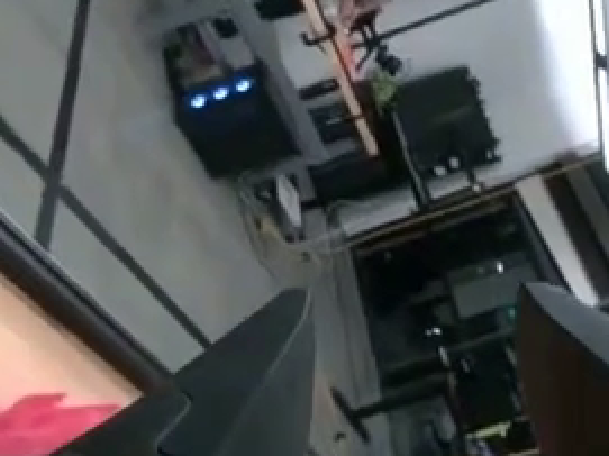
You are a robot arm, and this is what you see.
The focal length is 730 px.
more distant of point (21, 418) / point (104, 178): Point (104, 178)
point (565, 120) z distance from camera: 478 cm
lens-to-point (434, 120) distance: 447 cm
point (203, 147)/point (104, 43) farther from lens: Point (203, 147)
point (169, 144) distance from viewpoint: 342 cm
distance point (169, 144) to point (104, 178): 79 cm
